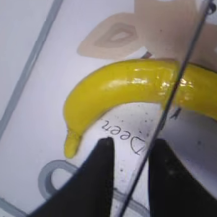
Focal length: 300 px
claw tip to the banana at (200,89) distance ... 0.11 meters
